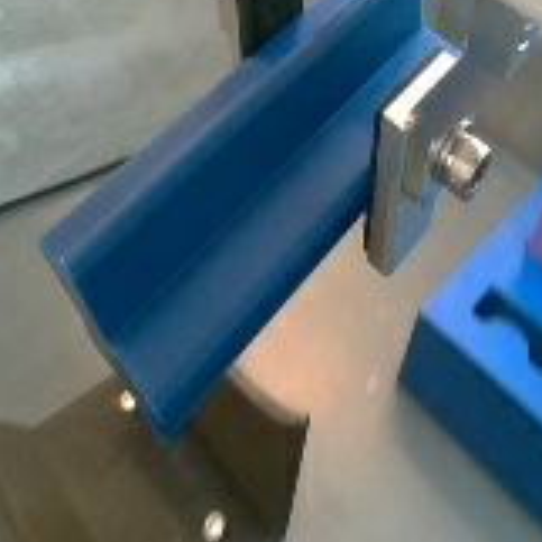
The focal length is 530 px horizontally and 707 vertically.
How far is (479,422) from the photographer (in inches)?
12.02

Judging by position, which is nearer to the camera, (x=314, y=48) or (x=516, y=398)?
(x=314, y=48)

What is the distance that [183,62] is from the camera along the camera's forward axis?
0.487 meters

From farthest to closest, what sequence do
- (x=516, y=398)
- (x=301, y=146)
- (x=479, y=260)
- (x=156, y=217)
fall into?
(x=479, y=260) → (x=516, y=398) → (x=301, y=146) → (x=156, y=217)

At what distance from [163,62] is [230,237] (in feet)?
1.273

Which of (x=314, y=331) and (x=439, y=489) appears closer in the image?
(x=439, y=489)

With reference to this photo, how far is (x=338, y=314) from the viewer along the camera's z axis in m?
0.376

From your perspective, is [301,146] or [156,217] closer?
[156,217]

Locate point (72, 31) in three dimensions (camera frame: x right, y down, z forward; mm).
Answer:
(-160, -145, 433)

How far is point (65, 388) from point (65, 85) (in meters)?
0.201

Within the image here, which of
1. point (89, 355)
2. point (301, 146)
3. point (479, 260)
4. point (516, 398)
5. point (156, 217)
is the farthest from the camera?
point (479, 260)

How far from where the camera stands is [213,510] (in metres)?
0.271

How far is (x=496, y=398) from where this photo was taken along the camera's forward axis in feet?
0.957

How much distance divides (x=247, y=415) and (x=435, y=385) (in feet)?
0.436

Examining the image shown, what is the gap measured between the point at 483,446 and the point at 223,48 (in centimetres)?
36.2

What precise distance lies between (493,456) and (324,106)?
23.6 cm

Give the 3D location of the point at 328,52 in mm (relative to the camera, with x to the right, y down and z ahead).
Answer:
(15, -42, 132)

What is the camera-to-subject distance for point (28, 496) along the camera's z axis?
24.1cm

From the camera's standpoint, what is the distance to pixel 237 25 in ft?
0.443

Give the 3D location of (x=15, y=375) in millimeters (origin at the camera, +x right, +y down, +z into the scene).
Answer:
(-148, 46, 313)

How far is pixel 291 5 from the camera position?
0.465 feet

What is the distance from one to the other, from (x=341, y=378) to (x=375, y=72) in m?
0.219

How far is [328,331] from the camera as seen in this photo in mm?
367
